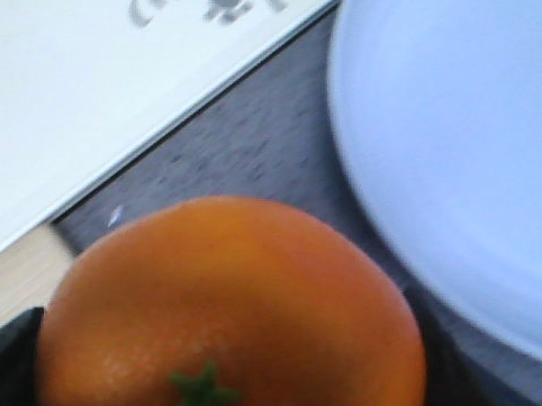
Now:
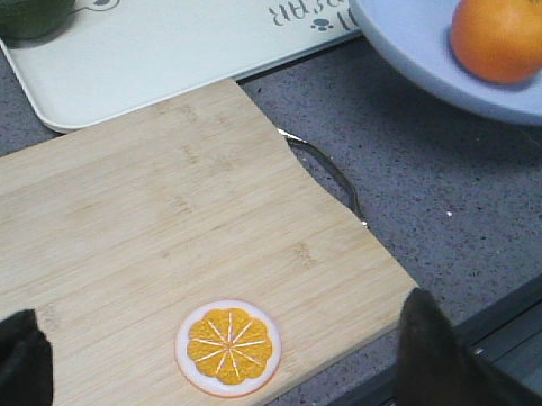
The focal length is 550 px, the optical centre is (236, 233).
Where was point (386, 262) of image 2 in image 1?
out of view
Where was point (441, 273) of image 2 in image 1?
out of view
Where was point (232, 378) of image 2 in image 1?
out of view
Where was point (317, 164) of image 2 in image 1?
hidden
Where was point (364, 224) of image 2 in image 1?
out of view
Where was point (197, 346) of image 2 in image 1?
out of view
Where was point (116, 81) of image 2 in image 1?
out of view
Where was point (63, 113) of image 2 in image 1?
out of view
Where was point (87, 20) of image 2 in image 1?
out of view
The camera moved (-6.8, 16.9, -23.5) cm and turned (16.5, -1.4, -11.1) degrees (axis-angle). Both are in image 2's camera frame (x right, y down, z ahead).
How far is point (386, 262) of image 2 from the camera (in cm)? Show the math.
Same point in image 1: out of view, so can't triangulate
Depth by eye ≈ 34.3 cm
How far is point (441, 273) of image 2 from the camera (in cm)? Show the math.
Same point in image 1: out of view, so can't triangulate
Depth by eye ≈ 35.5 cm
